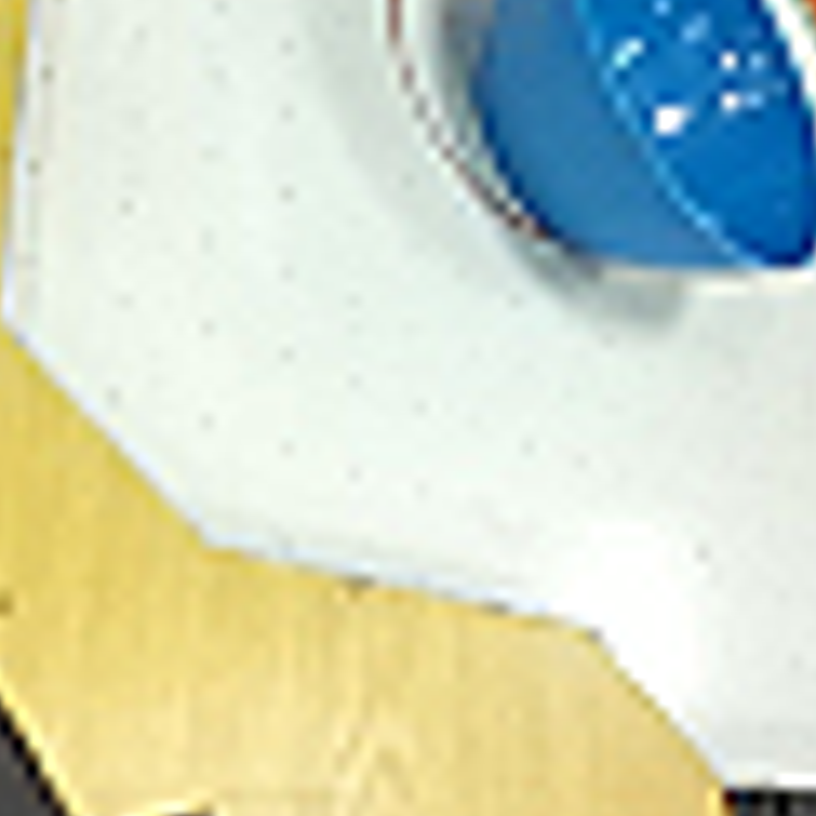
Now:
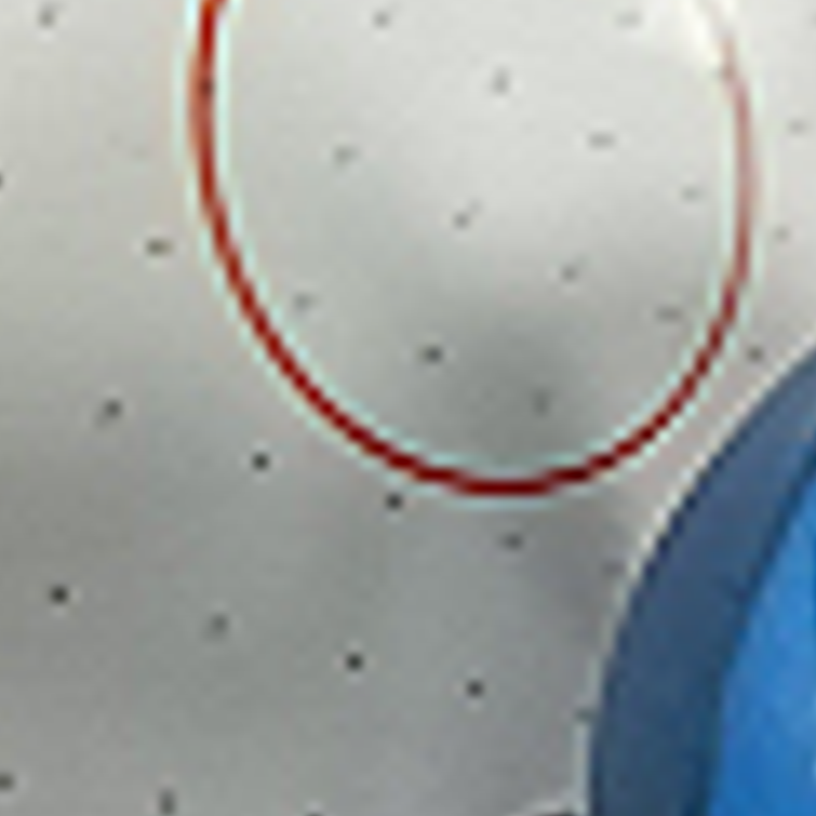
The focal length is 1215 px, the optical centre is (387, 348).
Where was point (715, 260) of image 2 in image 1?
hidden
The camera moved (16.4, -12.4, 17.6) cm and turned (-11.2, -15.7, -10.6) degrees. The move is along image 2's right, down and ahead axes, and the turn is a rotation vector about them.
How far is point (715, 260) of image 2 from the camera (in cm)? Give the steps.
Same point in image 1: hidden, so can't triangulate
Depth by eye: about 24.8 cm
